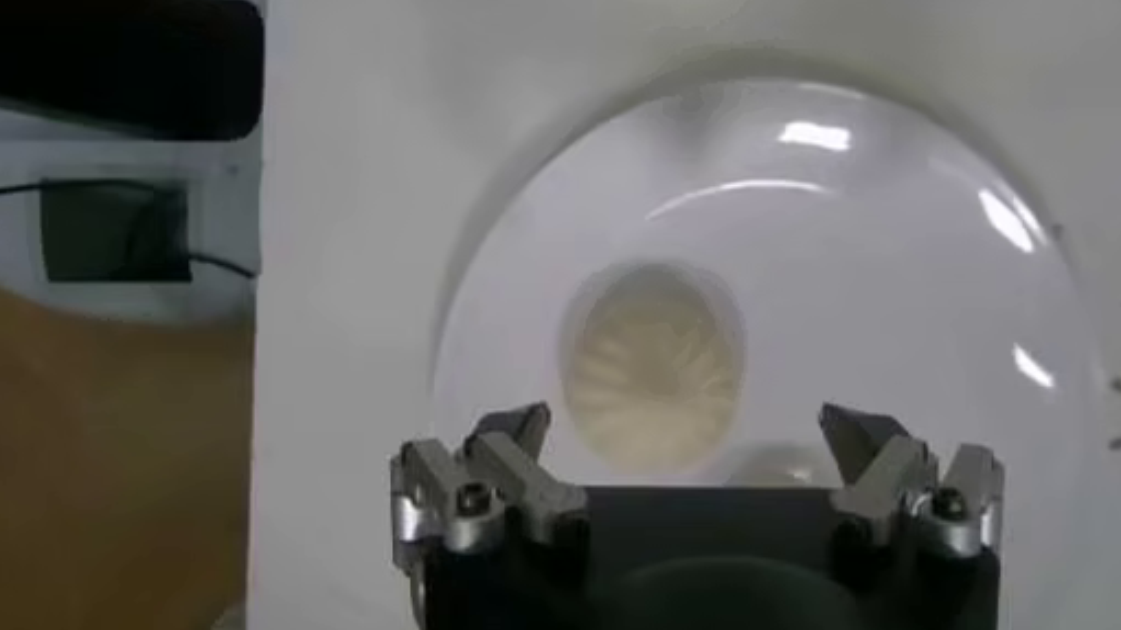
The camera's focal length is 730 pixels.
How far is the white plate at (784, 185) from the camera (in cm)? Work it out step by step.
Actual size ≈ 29.2 cm
Edge pixels: (502, 215), (1088, 413)
Apparent size = √((1088 - 502)² + (413 - 215)²) = 619 px
Depth = focal length · actual size / apparent size = 730 · 29.2 / 619 = 34.4 cm
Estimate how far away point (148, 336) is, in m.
1.065
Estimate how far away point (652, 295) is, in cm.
34.4
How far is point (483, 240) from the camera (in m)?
0.345
